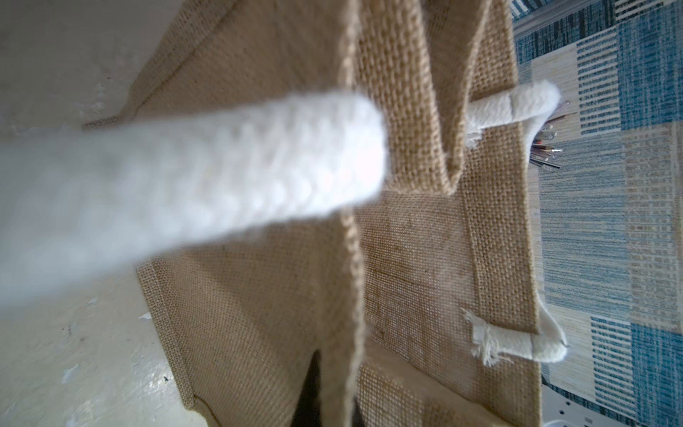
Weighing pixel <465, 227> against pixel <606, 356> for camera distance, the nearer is pixel <465, 227>.
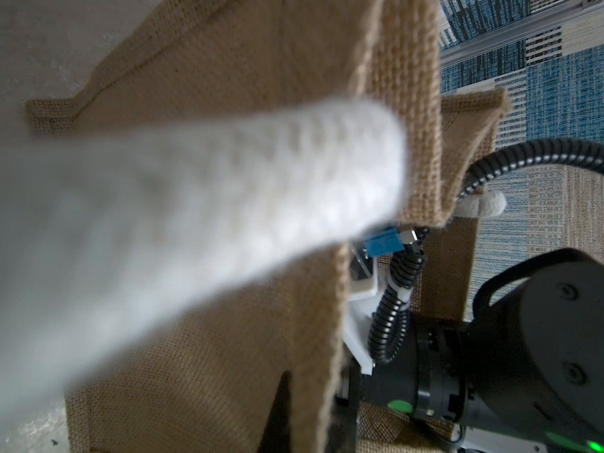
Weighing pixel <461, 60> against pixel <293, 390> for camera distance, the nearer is pixel <293, 390>.
